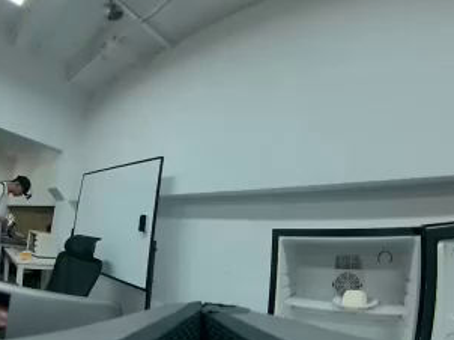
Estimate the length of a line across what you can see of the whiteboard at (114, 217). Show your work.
True size ≈ 86.1 cm
Endpoints: (108, 276), (121, 166)
Size in pixels = sqrt((121 - 108)^2 + (276 - 166)^2) = 111 px
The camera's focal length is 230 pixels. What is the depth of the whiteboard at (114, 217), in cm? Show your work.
Distance = focal length * true size / size in pixels = 230 * 86.1 / 111 = 178.4 cm
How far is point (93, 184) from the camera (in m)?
2.008
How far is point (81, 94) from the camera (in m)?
2.962
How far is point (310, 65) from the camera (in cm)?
115.5
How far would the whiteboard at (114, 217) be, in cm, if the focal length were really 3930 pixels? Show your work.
Distance = focal length * true size / size in pixels = 3930 * 86.1 / 111 = 3048.4 cm
